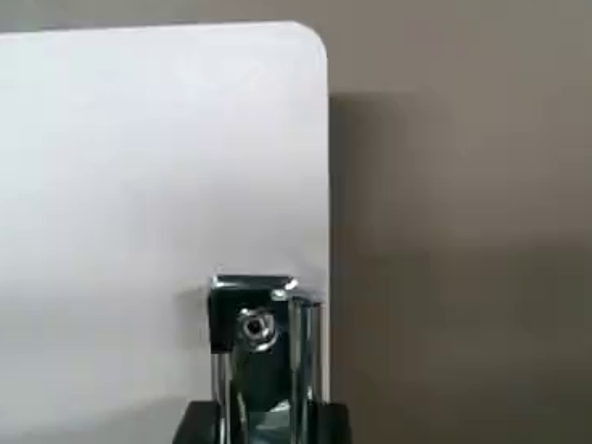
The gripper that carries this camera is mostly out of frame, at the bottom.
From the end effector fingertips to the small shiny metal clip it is 3.6 cm.
